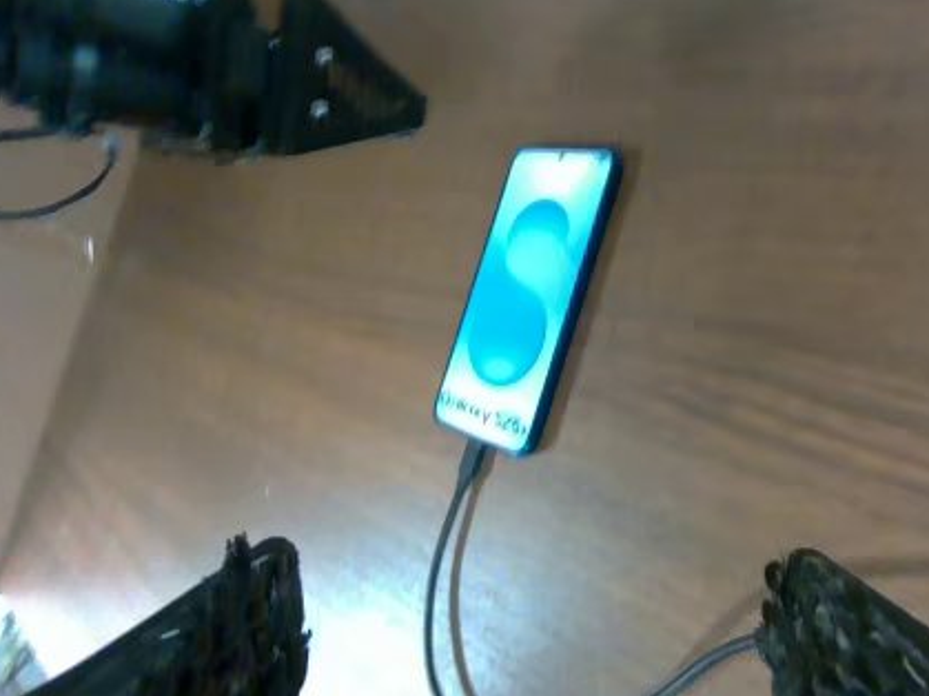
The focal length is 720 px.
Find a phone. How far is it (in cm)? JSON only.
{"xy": [559, 191], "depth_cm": 37.7}
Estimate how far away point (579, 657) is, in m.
0.312
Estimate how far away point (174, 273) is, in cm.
68.1
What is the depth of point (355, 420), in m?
0.452
